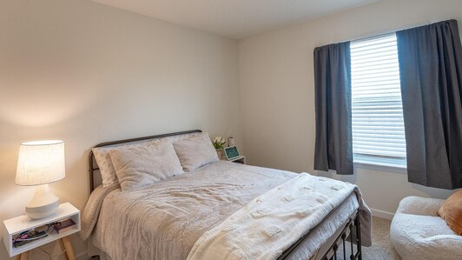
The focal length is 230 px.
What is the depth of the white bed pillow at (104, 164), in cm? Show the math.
Edges: (102, 147), (107, 186)
Physical span ≈ 37.7 cm
Apparent span = √((107 - 102)² + (186 - 147)²) = 39 px
Depth = focal length × physical span / apparent span = 230 × 37.7 / 39 = 222.3 cm
